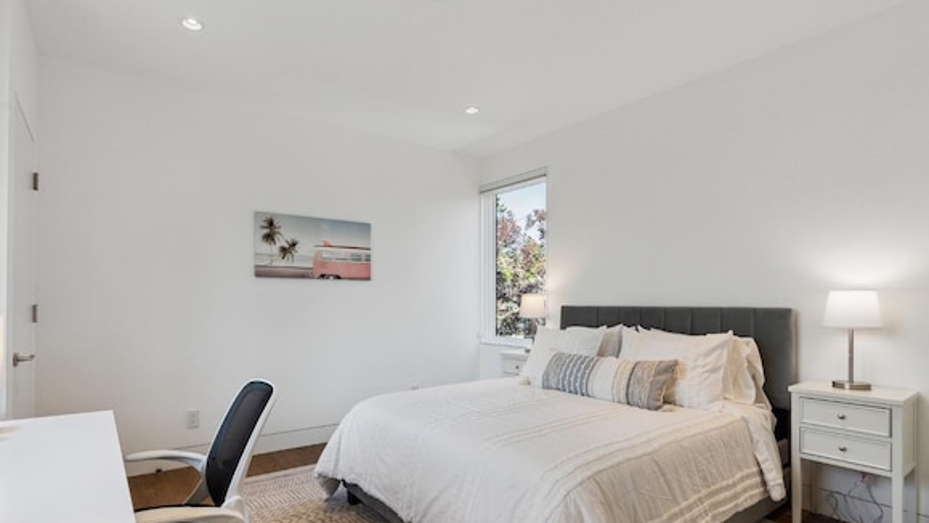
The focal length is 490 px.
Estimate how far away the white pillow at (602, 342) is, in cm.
334.6
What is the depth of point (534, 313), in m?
4.211
